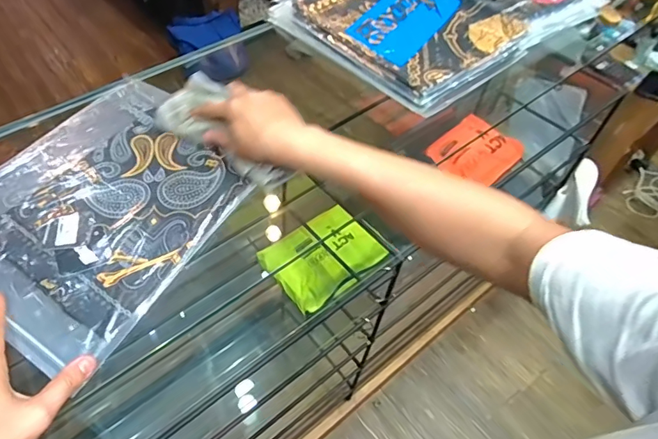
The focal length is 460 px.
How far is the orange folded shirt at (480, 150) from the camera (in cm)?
144.1
